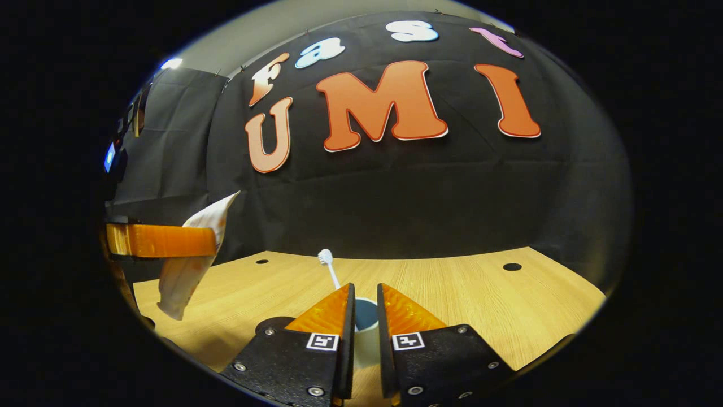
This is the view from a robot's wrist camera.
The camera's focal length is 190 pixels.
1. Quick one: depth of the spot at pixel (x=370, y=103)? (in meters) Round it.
Looks like 0.46 m.
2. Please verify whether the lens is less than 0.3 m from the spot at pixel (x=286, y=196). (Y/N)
N
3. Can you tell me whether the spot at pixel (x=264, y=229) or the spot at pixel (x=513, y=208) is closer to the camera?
That would be the spot at pixel (x=513, y=208).
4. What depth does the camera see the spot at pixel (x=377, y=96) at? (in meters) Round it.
That's 0.45 m.
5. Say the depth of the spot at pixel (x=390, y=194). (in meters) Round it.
0.53 m, roughly.
